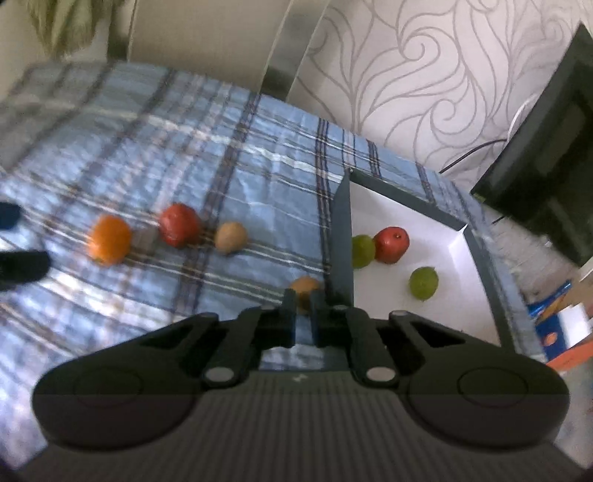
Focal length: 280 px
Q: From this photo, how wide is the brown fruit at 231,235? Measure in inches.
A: Close to 1.0 in.
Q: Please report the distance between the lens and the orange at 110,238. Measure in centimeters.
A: About 14.5 cm.
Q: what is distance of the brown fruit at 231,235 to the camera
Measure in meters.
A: The depth is 0.192 m.
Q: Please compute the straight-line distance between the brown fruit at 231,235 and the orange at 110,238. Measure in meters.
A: About 0.086 m.
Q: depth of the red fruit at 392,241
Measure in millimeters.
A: 232 mm.
